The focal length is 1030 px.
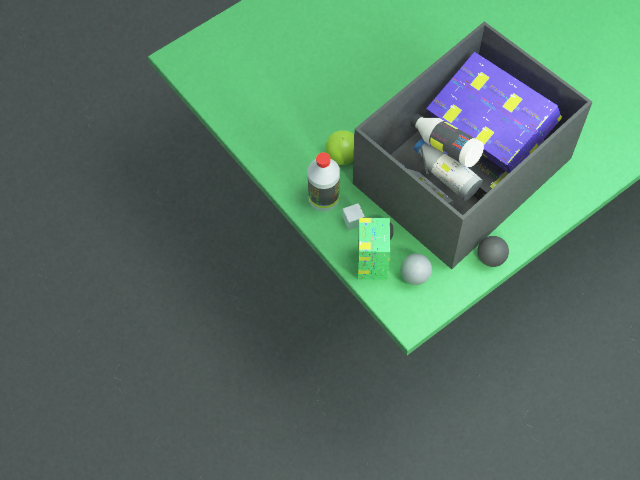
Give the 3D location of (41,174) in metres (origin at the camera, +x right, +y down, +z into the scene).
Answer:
(-0.832, -0.196, 3.090)

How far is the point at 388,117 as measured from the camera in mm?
2197

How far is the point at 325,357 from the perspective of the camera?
110.53 inches

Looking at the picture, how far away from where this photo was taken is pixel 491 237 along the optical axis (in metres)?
2.184

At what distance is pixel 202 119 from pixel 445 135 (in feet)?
2.005

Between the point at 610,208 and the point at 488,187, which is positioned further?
the point at 610,208

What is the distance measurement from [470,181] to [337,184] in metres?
0.286

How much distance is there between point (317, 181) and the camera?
2.185 meters

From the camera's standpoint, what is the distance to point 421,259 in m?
2.157

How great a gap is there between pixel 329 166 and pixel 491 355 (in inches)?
35.57

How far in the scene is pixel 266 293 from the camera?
2899 mm

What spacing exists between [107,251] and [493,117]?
1279 mm

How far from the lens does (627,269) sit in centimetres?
292.0

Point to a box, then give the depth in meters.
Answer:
(496, 111), 2.198 meters

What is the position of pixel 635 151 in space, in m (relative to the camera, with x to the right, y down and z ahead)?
(0.717, -0.201, 2.350)

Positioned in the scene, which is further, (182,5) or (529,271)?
(182,5)

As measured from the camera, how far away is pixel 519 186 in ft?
7.117
